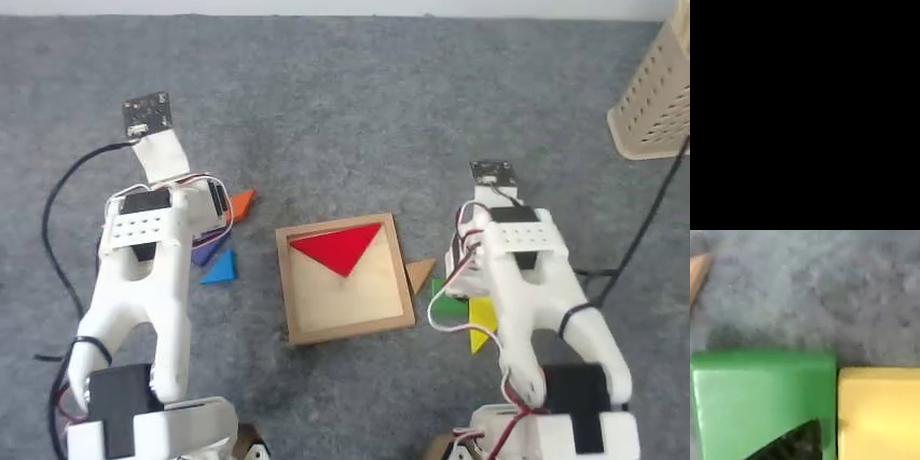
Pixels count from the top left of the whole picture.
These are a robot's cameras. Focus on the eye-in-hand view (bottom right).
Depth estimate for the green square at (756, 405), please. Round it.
12 centimetres.

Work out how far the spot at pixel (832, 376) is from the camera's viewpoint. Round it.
12 centimetres.

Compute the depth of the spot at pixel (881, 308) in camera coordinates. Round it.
12 centimetres.

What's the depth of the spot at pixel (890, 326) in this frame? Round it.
12 centimetres.

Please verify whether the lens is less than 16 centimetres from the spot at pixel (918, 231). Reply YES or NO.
YES.

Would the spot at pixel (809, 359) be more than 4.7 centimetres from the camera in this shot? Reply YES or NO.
YES.

